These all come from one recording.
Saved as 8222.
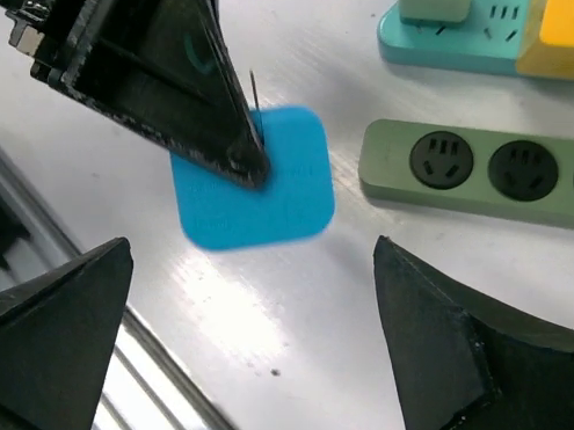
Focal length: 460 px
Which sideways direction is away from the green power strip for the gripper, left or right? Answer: left
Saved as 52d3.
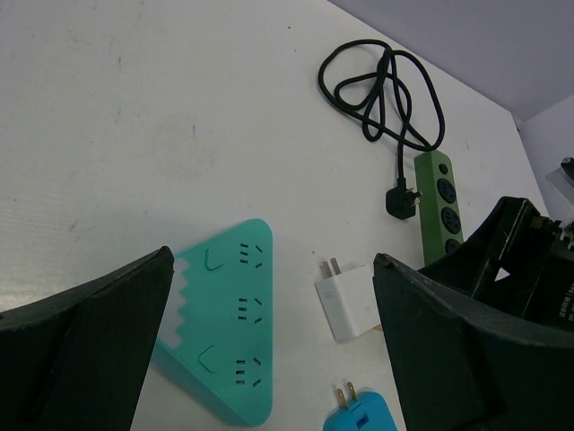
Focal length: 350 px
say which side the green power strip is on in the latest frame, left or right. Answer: right
